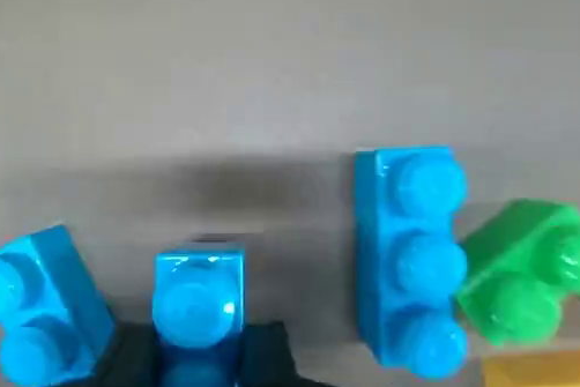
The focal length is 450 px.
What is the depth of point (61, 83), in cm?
22.9
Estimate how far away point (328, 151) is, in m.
0.225
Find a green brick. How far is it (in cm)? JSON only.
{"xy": [533, 254], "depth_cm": 18.7}
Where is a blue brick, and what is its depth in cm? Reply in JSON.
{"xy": [199, 284], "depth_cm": 13.0}
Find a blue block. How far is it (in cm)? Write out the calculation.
Location: (409, 188)
Edges: (410, 148), (410, 370)
Apparent size = 370 - 148 = 222 px
True size: about 9.0 cm
Distance = focal length * true size / apparent size = 450 * 9.0 / 222 = 18.2 cm
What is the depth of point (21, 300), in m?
0.181
